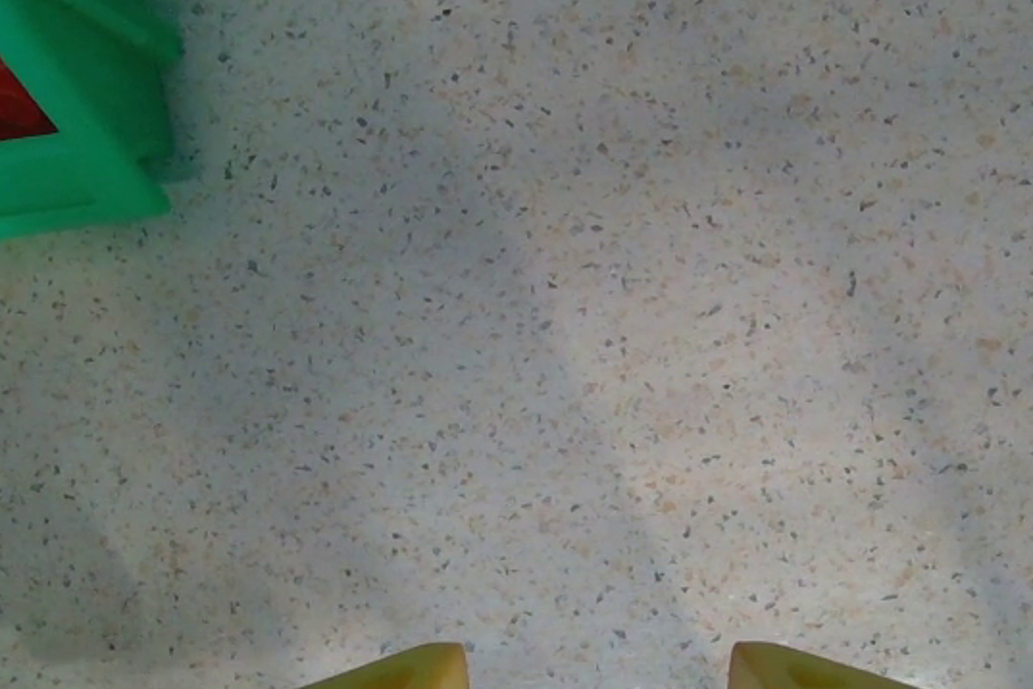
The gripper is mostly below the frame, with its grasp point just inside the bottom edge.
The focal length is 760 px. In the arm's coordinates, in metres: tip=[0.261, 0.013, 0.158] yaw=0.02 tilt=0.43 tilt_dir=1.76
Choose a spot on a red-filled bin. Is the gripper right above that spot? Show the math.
Red-filled bin: at (66, 141)
Going straight down, the gripper lands at: (629, 490)
Error right in the picture ≈ -0.148 m
Error up in the picture ≈ 0.101 m
Picture right, in the arm's axes = (cos(yaw), sin(yaw)) = (cos(0.02), sin(0.02)) = (1.000, 0.020)
Picture up, in the arm's axes = (-sin(yaw), cos(yaw)) = (-0.020, 1.000)
Move = error right · picture right + error up · picture up = -0.148 · (1.000, 0.020) + 0.101 · (-0.020, 1.000) = (-0.150, 0.098) m
New position = tip + move = (0.261, 0.013) + (-0.150, 0.098) = (0.111, 0.111) m
Length of the move = √((-0.150)² + 0.098²) = 0.179 m
Lined up (within 0.02 m)? 0.179 ≥ 0.02, so no
